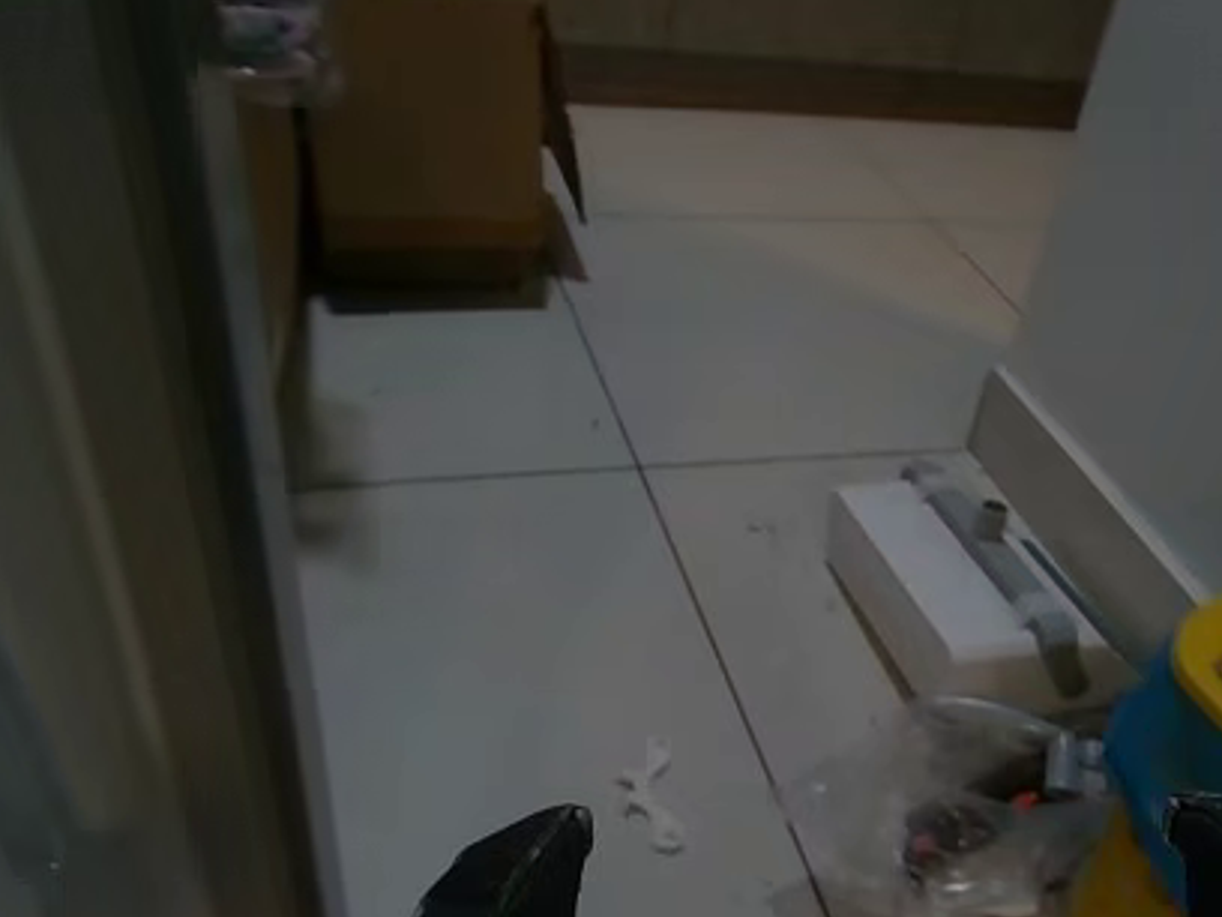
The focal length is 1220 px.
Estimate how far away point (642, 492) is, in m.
1.21
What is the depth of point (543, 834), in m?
0.10
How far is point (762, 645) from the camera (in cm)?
106.2
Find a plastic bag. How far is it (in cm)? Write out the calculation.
Position in the image: (935, 822)
Edge pixels: (836, 901), (1078, 741)
Size in pixels = √((1078 - 836)² + (901 - 741)²) = 290 px
Actual size ≈ 22.6 cm
Distance = focal length · actual size / size in pixels = 1220 · 22.6 / 290 = 95.1 cm
